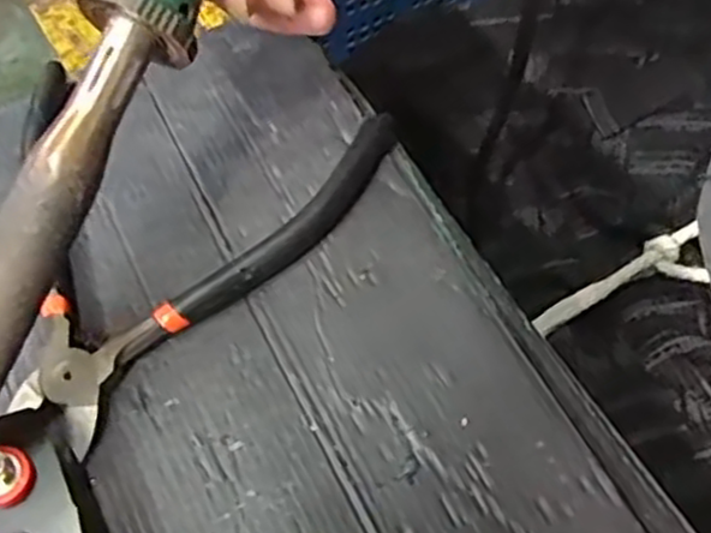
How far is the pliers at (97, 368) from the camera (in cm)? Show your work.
Edge pixels: (70, 85), (70, 446)
Actual span across the view ≈ 12.0 cm
Span in pixels = 446 - 85 = 361 px
Focal length ≈ 830 px
Distance from the camera = focal length * actual span / span in pixels = 830 * 12.0 / 361 = 27.6 cm
